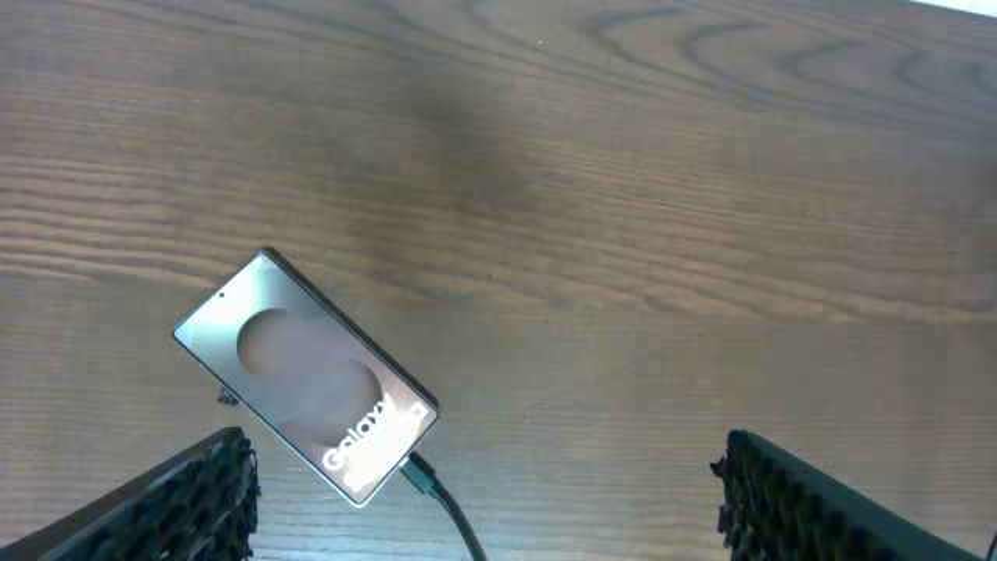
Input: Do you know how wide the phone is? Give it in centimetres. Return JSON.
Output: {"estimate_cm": 8.2}
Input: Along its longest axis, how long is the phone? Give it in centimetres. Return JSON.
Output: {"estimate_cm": 16.3}
